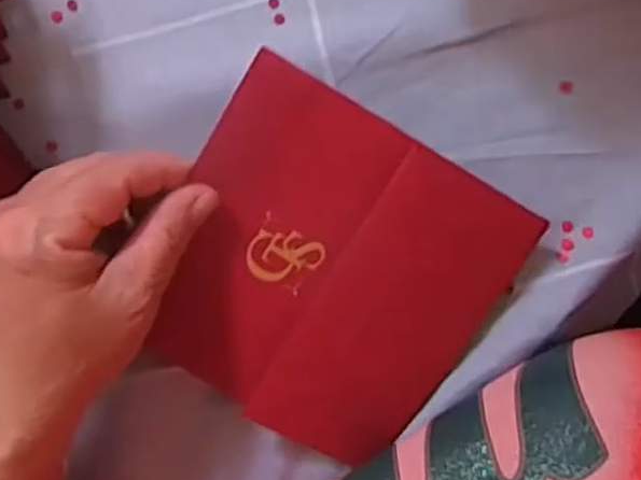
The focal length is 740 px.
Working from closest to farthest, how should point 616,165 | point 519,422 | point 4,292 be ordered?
point 4,292
point 519,422
point 616,165

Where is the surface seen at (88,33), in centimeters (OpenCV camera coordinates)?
(-10.6, -9.5, 34.2)

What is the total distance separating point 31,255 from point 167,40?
13.0 cm

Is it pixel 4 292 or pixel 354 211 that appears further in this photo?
pixel 354 211

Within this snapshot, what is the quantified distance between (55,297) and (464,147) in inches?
7.20

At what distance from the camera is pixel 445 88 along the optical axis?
0.330 metres

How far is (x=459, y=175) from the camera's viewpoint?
0.298 metres

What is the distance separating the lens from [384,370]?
0.327 meters

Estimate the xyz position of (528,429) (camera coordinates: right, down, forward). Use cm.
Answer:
(8.0, 7.3, 28.5)

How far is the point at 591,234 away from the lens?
322mm

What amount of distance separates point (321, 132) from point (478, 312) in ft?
0.340

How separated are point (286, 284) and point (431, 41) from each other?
0.123 metres

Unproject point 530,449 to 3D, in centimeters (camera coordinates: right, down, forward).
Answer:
(7.9, 7.9, 28.0)

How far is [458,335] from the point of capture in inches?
12.72

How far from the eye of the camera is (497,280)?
0.316 m

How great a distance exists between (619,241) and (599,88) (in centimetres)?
6.6

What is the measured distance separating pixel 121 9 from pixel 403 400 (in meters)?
0.218

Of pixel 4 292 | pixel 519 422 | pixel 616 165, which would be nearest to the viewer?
pixel 4 292

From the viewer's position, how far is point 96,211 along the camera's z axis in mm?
265

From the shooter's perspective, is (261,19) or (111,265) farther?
(261,19)

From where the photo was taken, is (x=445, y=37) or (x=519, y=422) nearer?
(x=519, y=422)

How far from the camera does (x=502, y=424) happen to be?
29.2 cm

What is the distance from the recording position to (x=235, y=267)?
0.315 meters
